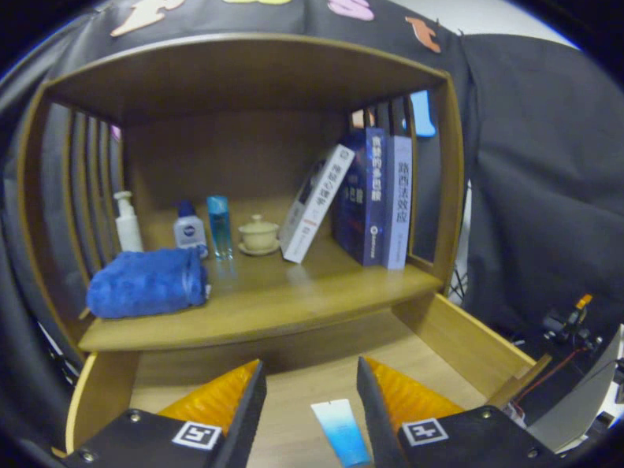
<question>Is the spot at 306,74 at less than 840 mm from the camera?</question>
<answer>Yes</answer>
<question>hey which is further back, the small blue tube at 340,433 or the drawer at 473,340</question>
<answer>The drawer</answer>
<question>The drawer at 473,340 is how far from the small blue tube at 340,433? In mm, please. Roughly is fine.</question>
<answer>213 mm</answer>
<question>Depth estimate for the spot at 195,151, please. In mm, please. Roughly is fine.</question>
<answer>501 mm</answer>
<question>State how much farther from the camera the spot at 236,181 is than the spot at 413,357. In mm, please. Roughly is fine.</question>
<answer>228 mm</answer>
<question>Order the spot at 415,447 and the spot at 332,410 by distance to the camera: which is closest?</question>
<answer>The spot at 415,447</answer>
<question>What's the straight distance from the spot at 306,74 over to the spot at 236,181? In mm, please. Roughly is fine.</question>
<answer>307 mm</answer>
